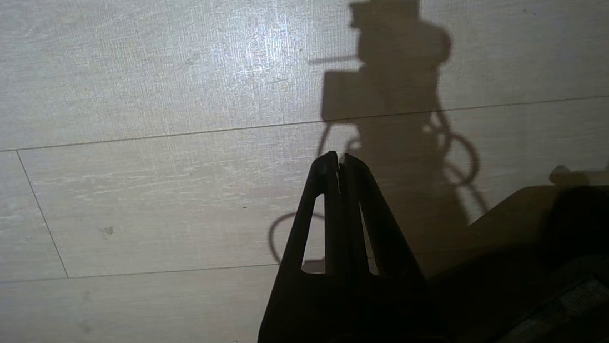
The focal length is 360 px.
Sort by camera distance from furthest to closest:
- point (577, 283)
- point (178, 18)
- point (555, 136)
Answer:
1. point (555, 136)
2. point (178, 18)
3. point (577, 283)

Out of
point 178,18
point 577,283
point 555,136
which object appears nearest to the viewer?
point 577,283

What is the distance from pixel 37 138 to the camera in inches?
17.75

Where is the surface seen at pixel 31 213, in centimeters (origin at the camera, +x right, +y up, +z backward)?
(-37.2, -5.7, -49.0)

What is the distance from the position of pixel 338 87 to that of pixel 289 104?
0.198ft

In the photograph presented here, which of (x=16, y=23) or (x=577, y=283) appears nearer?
(x=577, y=283)

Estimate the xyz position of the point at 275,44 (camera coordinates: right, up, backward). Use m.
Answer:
(-0.032, 0.140, -0.403)

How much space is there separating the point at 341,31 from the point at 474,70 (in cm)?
15.8

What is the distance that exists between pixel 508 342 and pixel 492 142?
0.235 meters

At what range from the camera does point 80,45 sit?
40.9cm

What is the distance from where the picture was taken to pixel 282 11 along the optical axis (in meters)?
0.391

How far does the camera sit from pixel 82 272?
0.521m

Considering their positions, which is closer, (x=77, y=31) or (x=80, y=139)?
(x=77, y=31)

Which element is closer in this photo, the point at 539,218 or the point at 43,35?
the point at 43,35

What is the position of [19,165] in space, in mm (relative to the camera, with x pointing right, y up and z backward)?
(-367, 8, -465)

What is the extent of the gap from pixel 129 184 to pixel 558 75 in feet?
1.748

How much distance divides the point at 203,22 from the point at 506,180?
1.337ft

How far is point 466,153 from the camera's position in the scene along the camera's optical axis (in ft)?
1.448

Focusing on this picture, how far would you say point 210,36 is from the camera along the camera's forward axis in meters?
0.402

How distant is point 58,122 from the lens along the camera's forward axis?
44.2cm

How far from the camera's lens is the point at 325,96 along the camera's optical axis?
1.383 feet

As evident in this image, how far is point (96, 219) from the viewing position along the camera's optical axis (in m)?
0.488

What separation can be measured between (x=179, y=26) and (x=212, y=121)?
108mm
